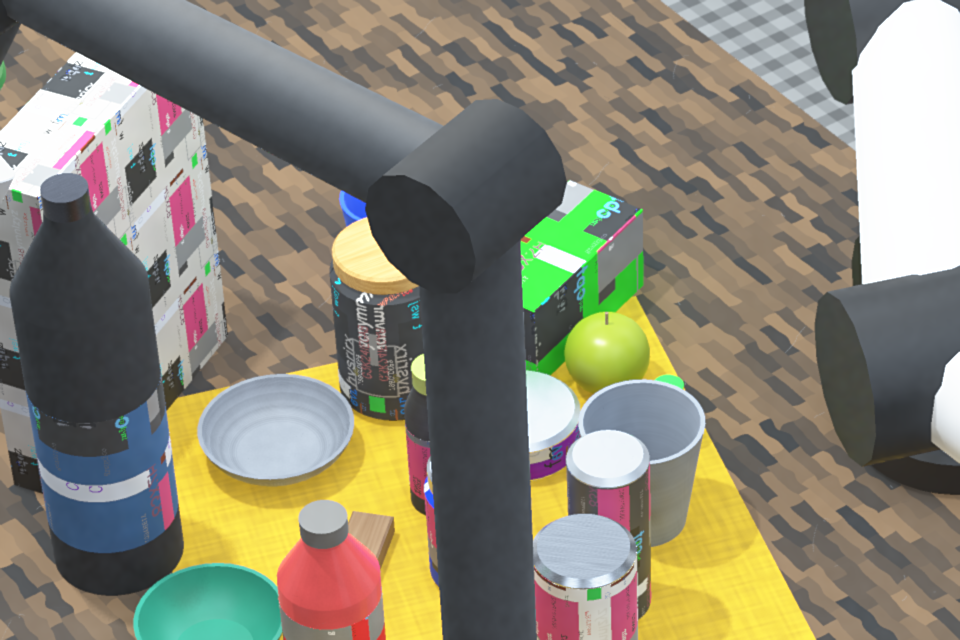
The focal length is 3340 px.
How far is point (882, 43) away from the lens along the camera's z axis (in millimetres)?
2151

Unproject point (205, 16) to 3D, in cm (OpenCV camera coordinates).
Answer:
(-13.3, -14.7, 162.3)

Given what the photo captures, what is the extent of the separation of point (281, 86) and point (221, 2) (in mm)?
1209

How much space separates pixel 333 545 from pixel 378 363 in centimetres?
29.0

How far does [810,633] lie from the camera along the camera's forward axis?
7.145ft

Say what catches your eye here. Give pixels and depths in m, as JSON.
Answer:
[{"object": "bottle", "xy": [96, 399], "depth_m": 2.118}]

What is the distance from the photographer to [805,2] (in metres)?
2.254

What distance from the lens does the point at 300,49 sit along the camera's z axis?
2.701 metres

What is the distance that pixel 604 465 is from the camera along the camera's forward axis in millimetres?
2111

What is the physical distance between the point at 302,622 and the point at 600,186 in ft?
1.959

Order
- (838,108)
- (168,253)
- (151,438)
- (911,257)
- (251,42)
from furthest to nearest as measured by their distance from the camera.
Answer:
(838,108) > (168,253) > (151,438) > (911,257) > (251,42)

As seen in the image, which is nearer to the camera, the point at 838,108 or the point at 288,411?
the point at 288,411

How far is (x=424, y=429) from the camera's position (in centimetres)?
222.4

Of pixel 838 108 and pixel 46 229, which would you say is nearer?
pixel 46 229

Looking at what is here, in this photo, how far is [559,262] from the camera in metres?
2.365

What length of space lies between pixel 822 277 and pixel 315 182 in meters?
0.401

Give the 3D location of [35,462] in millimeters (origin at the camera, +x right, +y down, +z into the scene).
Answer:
(-305, 98, 2290)

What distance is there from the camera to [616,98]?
8.638 ft
